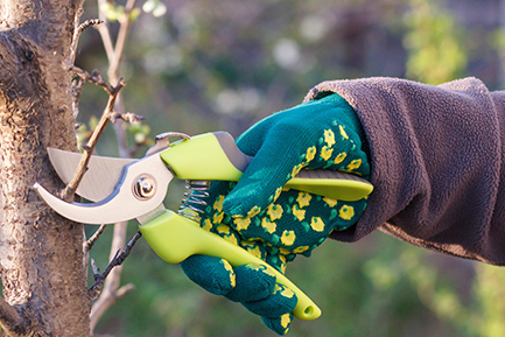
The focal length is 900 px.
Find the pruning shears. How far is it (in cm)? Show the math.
Position in the image: (181, 225)
Edge pixels: (36, 183), (363, 197)
Apparent size = sqrt((363 - 36)**2 + (197 - 183)**2) = 327 px
Actual size ~ 20.5 cm
Depth = focal length * actual size / apparent size = 900 * 20.5 / 327 = 56.4 cm
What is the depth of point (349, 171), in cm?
60.2
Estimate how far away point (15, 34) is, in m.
0.537
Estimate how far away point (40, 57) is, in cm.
54.0
